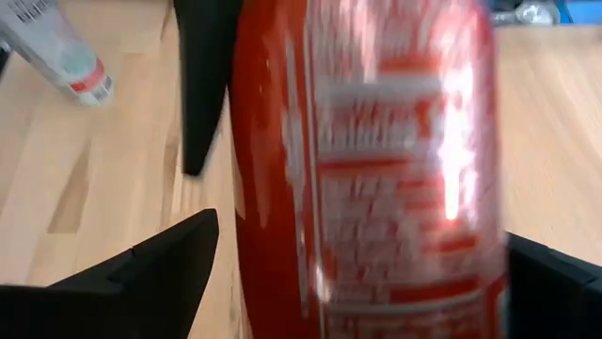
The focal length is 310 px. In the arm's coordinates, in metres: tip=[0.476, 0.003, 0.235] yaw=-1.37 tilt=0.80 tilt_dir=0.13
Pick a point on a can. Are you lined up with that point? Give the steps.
Can: pixel (40, 36)
Where the gripper would land if lowered vertically: (336, 221)
Offset right in the picture: about -0.253 m
Offset up in the picture: about 0.204 m
Picture right, in the arm's axes = (cos(yaw), sin(yaw)) = (cos(-1.37), sin(-1.37)) = (0.199, -0.980)
Picture up, in the arm's axes = (-sin(yaw), cos(yaw)) = (0.980, 0.199)
Move = offset right * picture right + offset up * picture up = -0.253 * (0.199, -0.980) + 0.204 * (0.980, 0.199) = (0.150, 0.289) m
Target = tip + move = (0.476, 0.003) + (0.150, 0.289) = (0.626, 0.292) m
Distance to move = sqrt(0.150^2 + 0.289^2) = 0.326 m
Lined up (within 0.02 m)? 0.326 >= 0.02, so no
